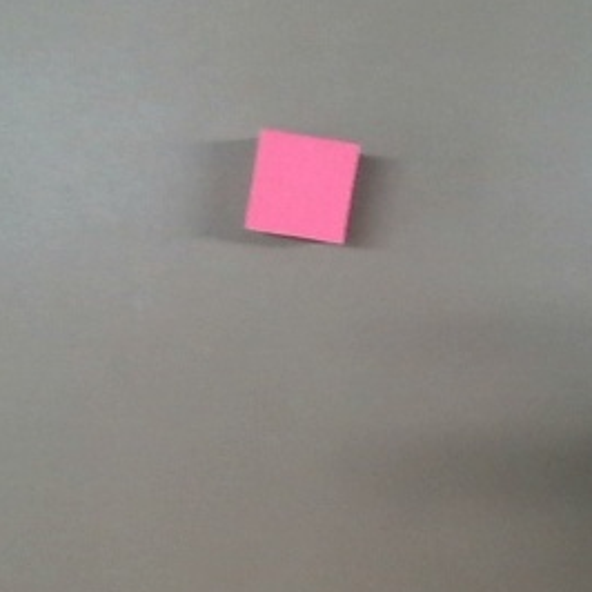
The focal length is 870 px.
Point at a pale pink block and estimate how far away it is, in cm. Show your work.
Location: (303, 181)
Endpoints: (252, 178), (353, 195)
Size in the image = √((353 − 252)² + (195 − 178)²) = 102 px
Real size ≈ 6.1 cm
Distance from the camera = focal length × real size ÷ size in the image = 870 × 6.1 ÷ 102 = 52.0 cm
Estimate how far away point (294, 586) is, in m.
0.62
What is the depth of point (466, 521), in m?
0.61
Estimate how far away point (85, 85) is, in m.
0.56
